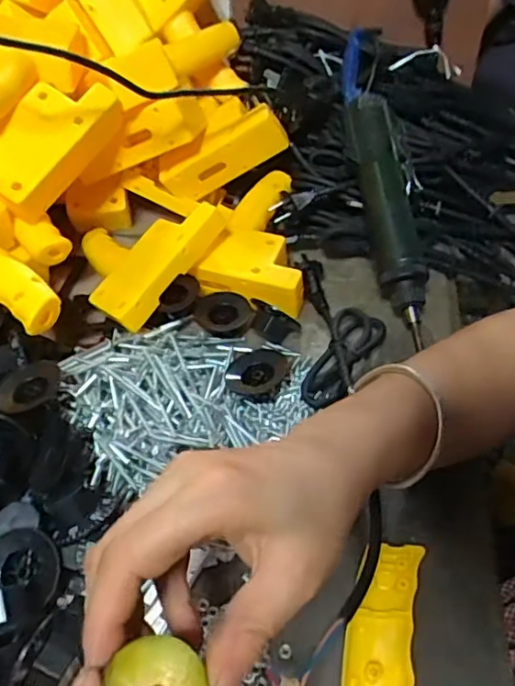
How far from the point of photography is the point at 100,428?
40.6cm

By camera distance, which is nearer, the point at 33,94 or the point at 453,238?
the point at 33,94

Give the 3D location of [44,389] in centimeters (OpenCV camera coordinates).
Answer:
(-15.3, 3.4, 42.3)

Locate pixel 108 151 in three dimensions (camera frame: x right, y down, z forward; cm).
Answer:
(-14.0, -18.1, 55.5)

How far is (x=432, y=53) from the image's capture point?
2.085 ft

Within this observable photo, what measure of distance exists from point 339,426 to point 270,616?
0.322 feet

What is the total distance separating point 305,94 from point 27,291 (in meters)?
0.33

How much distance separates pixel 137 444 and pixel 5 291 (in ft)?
0.53

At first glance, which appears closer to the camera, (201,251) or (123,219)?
(201,251)

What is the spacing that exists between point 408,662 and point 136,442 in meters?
0.21

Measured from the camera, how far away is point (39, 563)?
35.0 cm

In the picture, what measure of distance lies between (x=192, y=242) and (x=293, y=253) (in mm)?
127

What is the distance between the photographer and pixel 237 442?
423 mm

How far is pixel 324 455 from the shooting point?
260 mm

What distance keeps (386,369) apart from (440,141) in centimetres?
36.2

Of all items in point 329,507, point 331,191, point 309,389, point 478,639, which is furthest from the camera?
point 331,191

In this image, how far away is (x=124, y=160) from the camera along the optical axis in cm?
55.5

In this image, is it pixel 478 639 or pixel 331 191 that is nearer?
pixel 478 639

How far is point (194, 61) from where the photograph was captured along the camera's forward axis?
0.61 meters

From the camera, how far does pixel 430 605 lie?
1.146 ft

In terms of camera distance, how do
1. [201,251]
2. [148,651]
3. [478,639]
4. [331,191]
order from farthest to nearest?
1. [331,191]
2. [201,251]
3. [478,639]
4. [148,651]

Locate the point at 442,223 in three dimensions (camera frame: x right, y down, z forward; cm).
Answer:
(18.4, -11.9, 58.3)

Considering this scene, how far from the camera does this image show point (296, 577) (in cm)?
22.3
